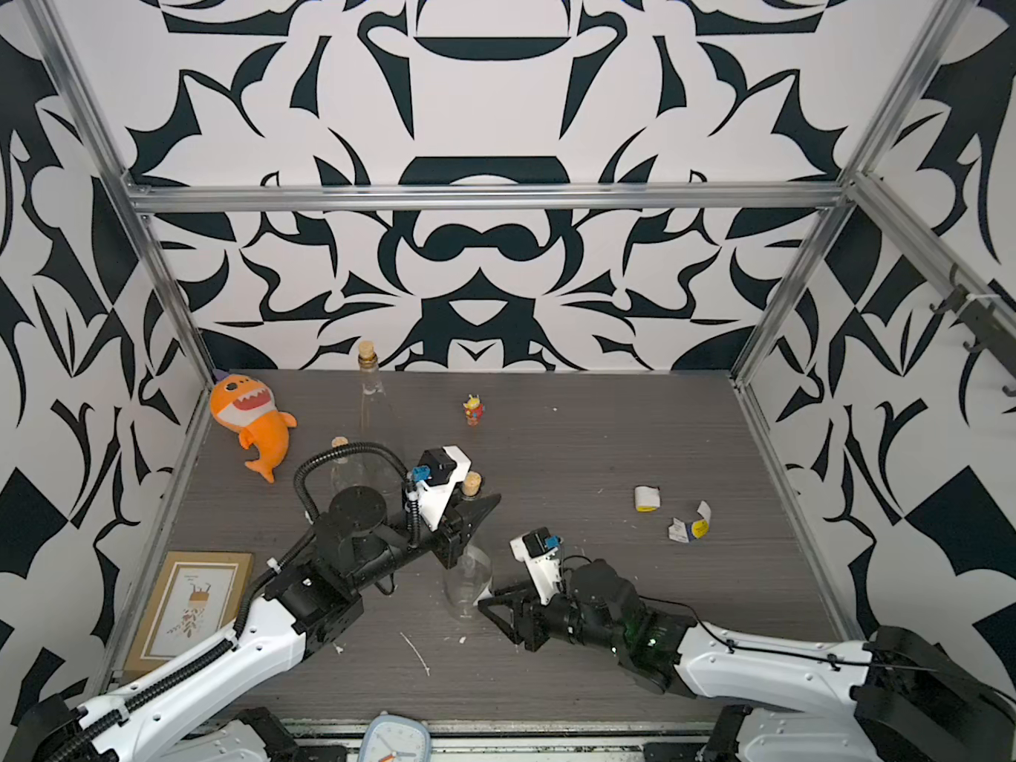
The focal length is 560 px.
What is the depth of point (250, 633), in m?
0.52
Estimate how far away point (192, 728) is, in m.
0.48
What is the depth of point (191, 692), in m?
0.46
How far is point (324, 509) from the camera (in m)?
0.55
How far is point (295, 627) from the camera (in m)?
0.53
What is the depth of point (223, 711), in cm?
50.0
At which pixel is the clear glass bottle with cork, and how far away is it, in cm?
(370, 425), 90.6 cm
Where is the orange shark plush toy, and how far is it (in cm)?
(263, 428), 106.3 cm
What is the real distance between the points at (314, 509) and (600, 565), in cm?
33.7
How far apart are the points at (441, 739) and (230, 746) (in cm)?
30.4
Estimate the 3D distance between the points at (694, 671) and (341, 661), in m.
0.51
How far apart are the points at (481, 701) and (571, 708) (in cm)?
13.0
